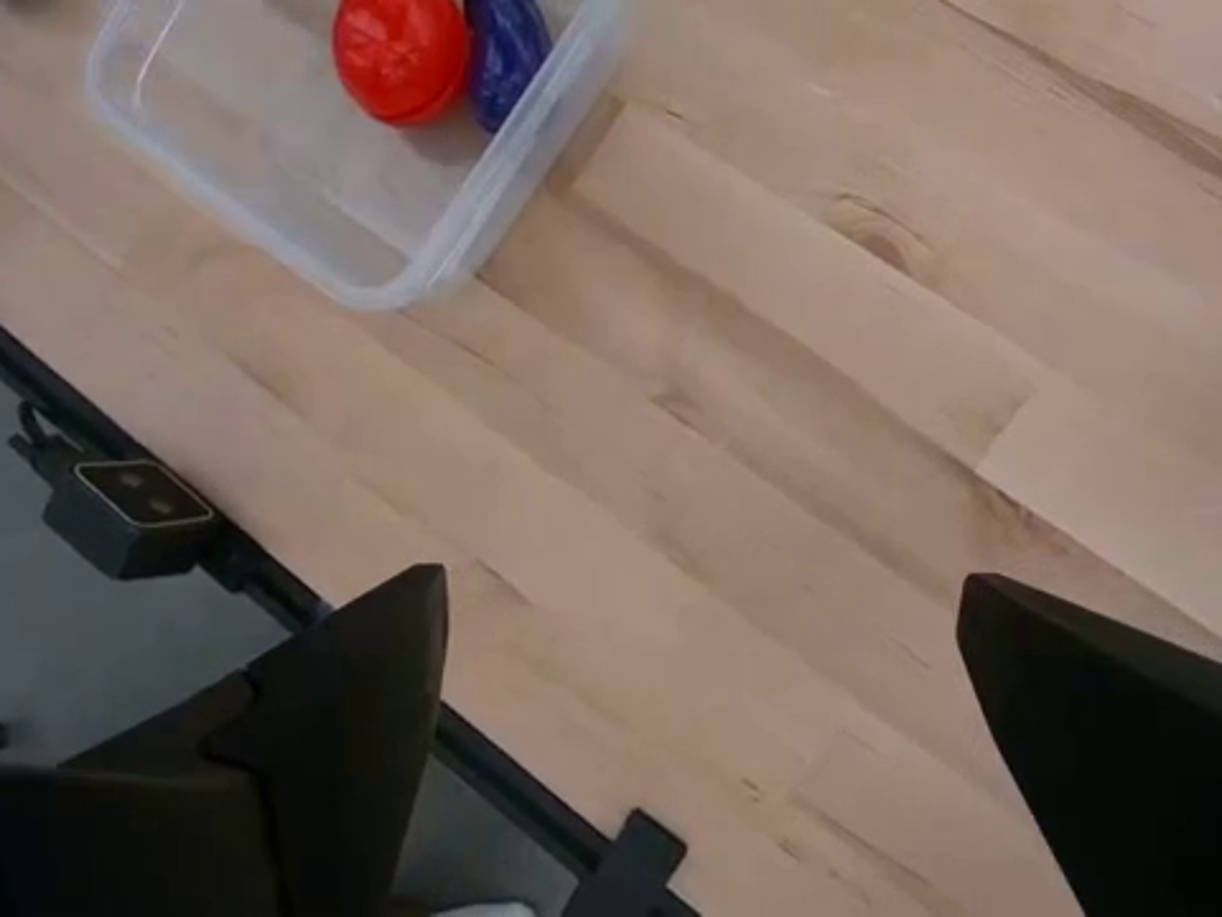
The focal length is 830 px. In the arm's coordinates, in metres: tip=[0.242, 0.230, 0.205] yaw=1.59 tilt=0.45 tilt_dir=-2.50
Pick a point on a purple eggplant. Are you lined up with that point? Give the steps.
Purple eggplant: at (500, 52)
Where the gripper would land: (800, 513)
Offset right in the image ~ -0.108 m
Offset up in the image ~ 0.173 m
Image right, in the arm's axes = (cos(yaw), sin(yaw)) = (cos(1.59), sin(1.59)) = (-0.019, 1.000)
Image up, in the arm's axes = (-sin(yaw), cos(yaw)) = (-1.000, -0.019)
Move = offset right * image right + offset up * image up = -0.108 * (-0.019, 1.000) + 0.173 * (-1.000, -0.019) = (-0.171, -0.111) m
Goal = tip + move = (0.242, 0.230) + (-0.171, -0.111) = (0.071, 0.119) m
Length of the move = sqrt((-0.171)**2 + (-0.111)**2) = 0.204 m
Lined up (within 0.02 m)? 0.204 >= 0.02, so no
